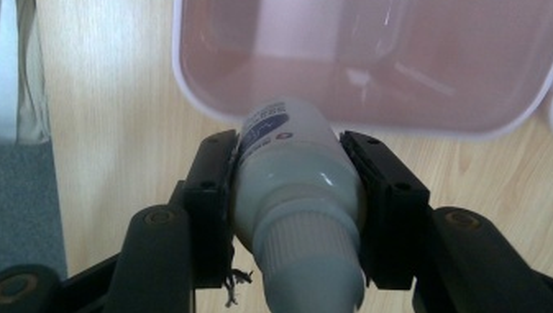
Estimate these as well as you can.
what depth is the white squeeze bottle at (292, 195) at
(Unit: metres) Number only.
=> 0.072
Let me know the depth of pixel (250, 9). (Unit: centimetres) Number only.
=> 24.3
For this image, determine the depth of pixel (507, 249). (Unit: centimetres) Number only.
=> 6.5
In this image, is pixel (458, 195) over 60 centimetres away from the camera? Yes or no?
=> no
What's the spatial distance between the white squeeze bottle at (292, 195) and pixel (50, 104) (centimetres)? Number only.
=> 25.2
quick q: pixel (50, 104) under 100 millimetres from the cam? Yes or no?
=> no
